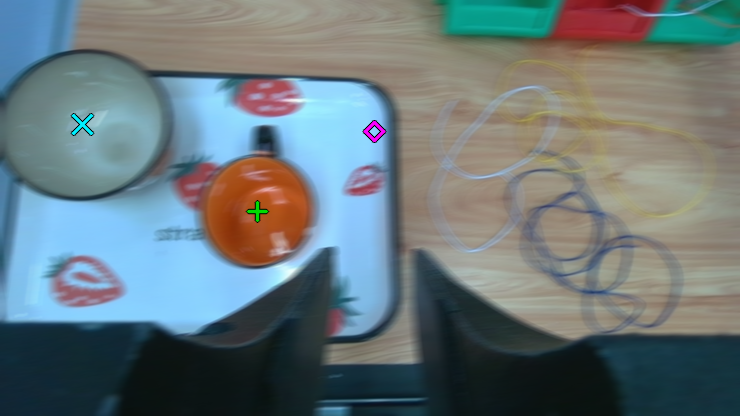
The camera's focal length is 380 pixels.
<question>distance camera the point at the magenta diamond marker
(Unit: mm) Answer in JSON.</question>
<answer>{"estimate_mm": 398}</answer>
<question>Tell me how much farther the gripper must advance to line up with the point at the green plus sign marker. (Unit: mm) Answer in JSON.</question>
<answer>{"estimate_mm": 154}</answer>
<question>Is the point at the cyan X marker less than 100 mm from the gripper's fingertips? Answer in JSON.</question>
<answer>{"estimate": false}</answer>
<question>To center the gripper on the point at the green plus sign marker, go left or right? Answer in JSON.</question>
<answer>{"estimate": "left"}</answer>
